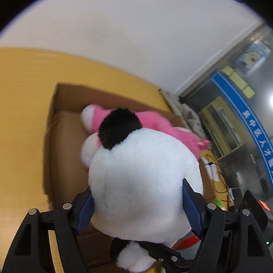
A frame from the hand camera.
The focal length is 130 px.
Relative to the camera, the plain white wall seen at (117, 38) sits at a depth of 45.9 centimeters.
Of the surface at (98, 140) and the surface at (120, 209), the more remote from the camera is the surface at (98, 140).
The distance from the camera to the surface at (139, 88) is 61.5 centimeters.
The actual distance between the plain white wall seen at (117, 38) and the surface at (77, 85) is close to 42.4 centimeters.
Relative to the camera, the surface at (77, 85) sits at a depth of 22.3 centimeters.
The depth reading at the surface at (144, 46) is 53.6 centimeters.
